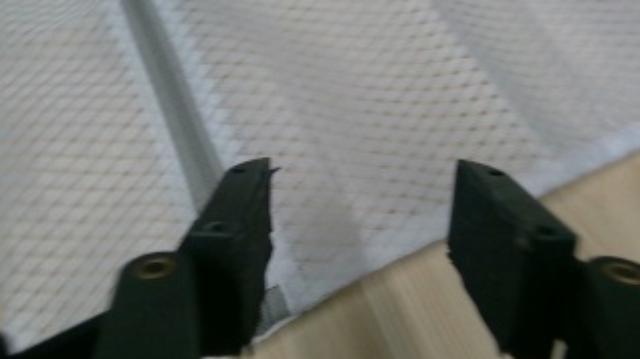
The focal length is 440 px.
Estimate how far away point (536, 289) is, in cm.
7.0
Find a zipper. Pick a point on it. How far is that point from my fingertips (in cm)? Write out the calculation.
Where the fingertips would meet: at (353, 184), depth ≈ 11.2 cm
Zipper: at (164, 89), depth ≈ 18.2 cm
Ahead = object depth − fingertip depth = 18.2 − 11.2 = 7.0 cm
Right of the fingertips ≈ -7.3 cm
Down from the fingertips ≈ -3.5 cm
Total distance = √(ahead² + right² + down²) = √(7.0² + (-7.3)² + (-3.5)²) = 10.7 cm
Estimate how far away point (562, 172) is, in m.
0.166
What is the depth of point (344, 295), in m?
0.149
